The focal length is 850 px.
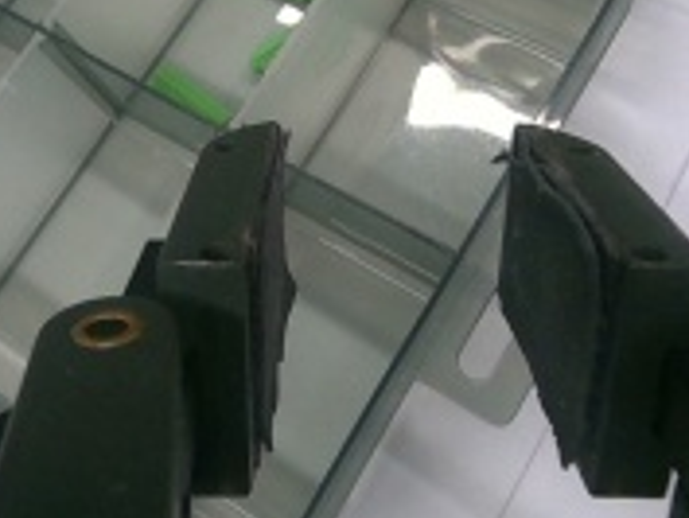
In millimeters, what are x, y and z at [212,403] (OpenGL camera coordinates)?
(-12, -13, -78)

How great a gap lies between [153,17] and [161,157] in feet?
0.11

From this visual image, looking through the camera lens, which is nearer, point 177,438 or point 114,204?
point 177,438

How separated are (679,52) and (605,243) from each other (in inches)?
5.27

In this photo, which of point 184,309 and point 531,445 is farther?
point 531,445

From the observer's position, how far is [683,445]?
0.07 metres

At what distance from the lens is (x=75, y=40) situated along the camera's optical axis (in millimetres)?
178

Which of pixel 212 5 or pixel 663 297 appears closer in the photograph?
pixel 663 297

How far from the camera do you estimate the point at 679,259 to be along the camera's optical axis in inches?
2.94

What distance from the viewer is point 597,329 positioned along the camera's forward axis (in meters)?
0.08

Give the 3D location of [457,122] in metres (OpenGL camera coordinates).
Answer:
(0.026, 0.032, -0.193)

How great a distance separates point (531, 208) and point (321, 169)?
10.9 cm

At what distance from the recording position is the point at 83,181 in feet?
0.67

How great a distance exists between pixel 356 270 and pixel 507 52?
0.06 m

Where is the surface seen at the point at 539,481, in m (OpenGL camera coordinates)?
(0.039, -0.044, -0.175)

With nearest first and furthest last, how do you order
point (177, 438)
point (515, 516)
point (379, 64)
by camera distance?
point (177, 438) < point (515, 516) < point (379, 64)

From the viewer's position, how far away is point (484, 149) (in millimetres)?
191

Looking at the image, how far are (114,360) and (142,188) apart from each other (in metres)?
0.14

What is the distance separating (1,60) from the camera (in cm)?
21.6

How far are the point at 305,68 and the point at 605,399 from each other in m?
0.11

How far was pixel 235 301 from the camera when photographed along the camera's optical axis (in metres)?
0.08

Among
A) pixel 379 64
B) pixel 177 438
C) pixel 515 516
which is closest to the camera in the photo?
pixel 177 438

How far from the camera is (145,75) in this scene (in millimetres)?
207
